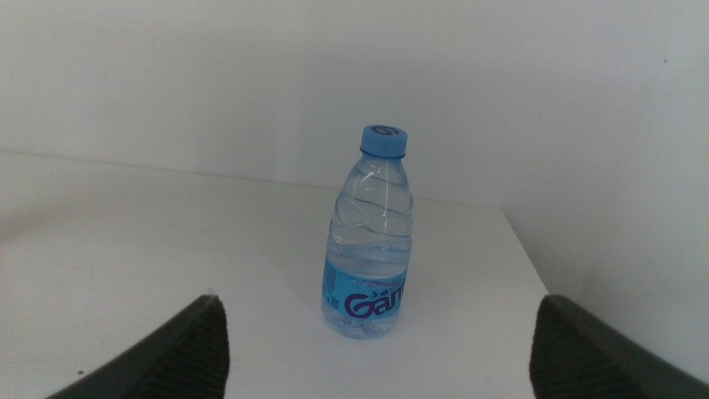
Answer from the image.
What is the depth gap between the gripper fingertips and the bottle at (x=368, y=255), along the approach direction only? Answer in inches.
The bottle at (x=368, y=255): 8.8 in.
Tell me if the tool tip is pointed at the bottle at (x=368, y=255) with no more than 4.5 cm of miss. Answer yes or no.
No.
